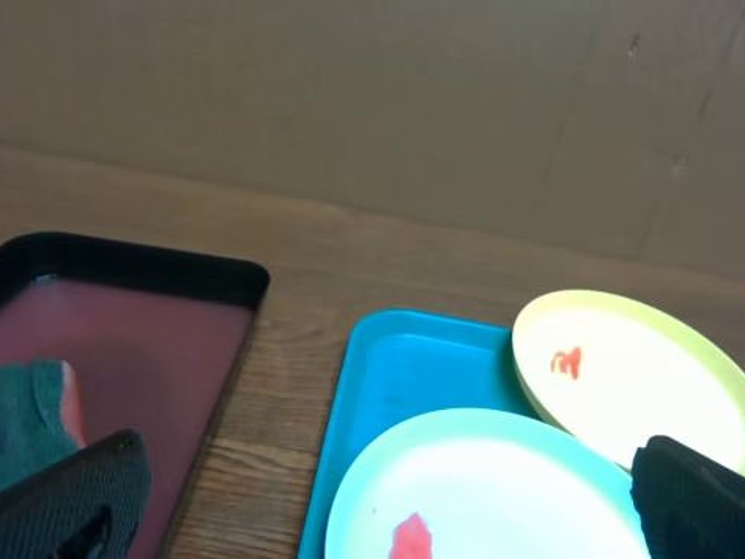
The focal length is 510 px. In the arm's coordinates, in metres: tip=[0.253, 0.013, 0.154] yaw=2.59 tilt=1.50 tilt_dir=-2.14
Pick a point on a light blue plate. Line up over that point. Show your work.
Light blue plate: at (485, 497)
Spot straight below the gripper: below the image
Offset right in the image ≈ 0.084 m
Offset up in the image ≈ 0.119 m
Image right, in the arm's axes = (cos(yaw), sin(yaw)) = (cos(2.59), sin(2.59)) = (-0.852, 0.524)
Image up, in the arm's axes = (-sin(yaw), cos(yaw)) = (-0.524, -0.852)
Move = offset right * image right + offset up * image up = 0.084 * (-0.852, 0.524) + 0.119 * (-0.524, -0.852) = (-0.134, -0.057) m
Goal = tip + move = (0.253, 0.013) + (-0.134, -0.057) = (0.119, -0.044) m
Length of the move = sqrt((-0.134)^2 + (-0.057)^2) = 0.146 m
Lined up already (within 0.02 m)? 0.146 >= 0.02, so no
